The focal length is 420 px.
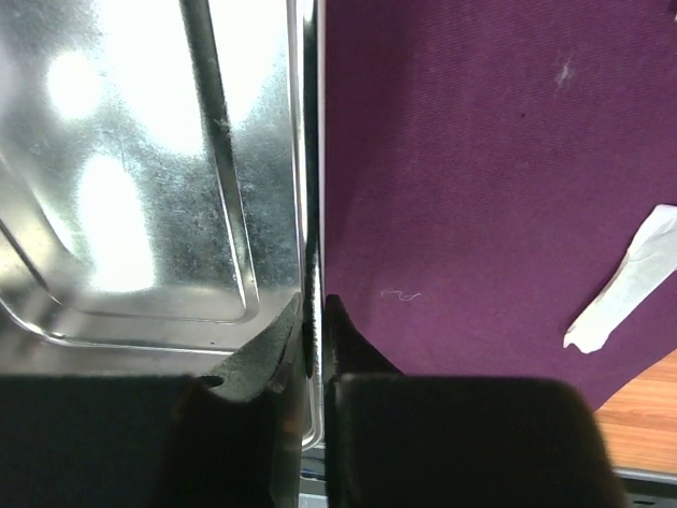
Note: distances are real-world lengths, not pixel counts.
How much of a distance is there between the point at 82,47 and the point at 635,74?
0.460ft

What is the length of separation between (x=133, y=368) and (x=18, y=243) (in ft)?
0.236

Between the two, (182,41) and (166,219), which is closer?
(182,41)

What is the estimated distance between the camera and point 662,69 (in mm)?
102

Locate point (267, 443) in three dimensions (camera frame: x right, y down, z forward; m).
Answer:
(-0.011, 0.029, 0.065)

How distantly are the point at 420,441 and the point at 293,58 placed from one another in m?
0.099

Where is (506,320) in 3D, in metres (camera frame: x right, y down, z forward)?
(0.070, 0.028, 0.174)

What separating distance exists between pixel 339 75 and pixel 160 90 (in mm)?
49

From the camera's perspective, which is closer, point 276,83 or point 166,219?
point 276,83

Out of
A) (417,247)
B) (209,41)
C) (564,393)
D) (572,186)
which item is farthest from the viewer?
(417,247)

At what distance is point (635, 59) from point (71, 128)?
6.07 inches

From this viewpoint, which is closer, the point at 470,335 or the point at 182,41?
the point at 182,41

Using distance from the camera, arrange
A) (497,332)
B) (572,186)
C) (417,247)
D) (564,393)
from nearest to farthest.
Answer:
(564,393) → (572,186) → (417,247) → (497,332)

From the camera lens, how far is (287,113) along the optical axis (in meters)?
0.115

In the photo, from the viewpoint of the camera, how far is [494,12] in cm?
9.6

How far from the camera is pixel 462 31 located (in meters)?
0.099

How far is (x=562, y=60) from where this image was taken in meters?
0.102

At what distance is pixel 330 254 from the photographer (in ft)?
0.508

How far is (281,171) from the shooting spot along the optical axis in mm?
129

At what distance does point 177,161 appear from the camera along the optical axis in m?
0.129

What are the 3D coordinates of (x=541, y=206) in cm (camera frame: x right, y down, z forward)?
(6.5, -1.5, 13.3)

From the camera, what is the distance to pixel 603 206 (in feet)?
0.431

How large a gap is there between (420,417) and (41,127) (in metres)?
0.142
